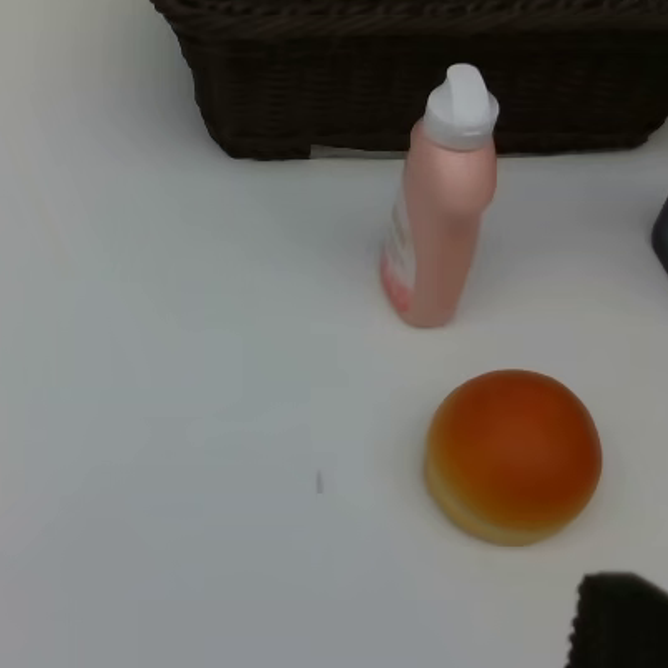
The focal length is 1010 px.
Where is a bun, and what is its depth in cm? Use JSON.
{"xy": [512, 442], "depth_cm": 38.6}
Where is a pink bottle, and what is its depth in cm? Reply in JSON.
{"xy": [449, 168], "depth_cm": 40.8}
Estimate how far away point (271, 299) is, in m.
0.49
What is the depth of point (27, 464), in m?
0.44
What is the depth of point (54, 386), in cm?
45.9
